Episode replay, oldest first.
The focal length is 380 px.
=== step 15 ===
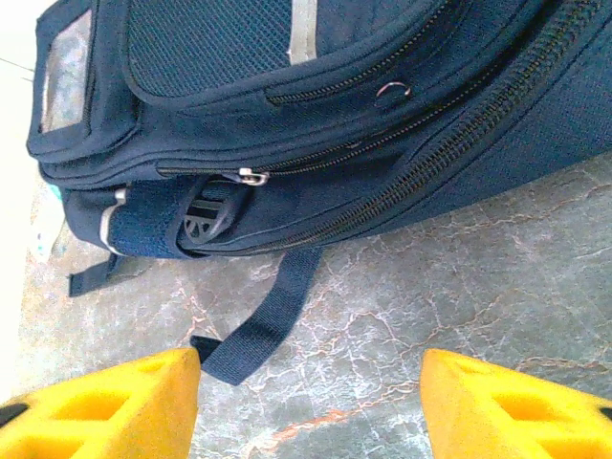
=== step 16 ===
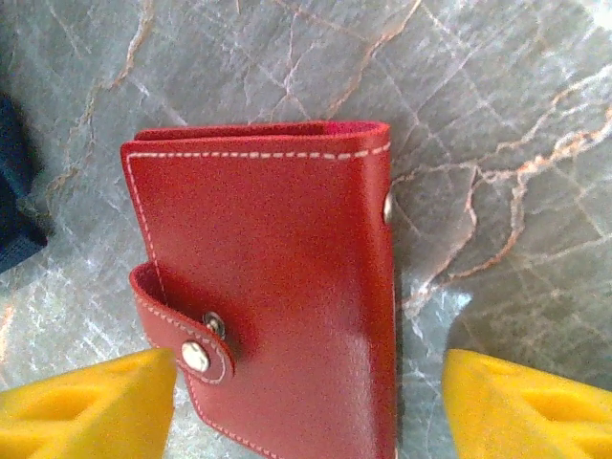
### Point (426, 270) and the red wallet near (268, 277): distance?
38 millimeters

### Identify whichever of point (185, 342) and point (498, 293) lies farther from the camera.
Point (185, 342)

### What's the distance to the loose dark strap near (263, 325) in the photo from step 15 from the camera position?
215 millimeters

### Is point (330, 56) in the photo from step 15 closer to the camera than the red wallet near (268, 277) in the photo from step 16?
No

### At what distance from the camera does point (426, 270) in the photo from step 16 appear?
88 millimeters

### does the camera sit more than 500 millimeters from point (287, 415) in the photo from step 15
No

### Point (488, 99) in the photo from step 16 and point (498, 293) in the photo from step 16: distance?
42 millimeters

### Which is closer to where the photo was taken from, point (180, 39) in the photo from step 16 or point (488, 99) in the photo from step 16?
Point (488, 99) in the photo from step 16

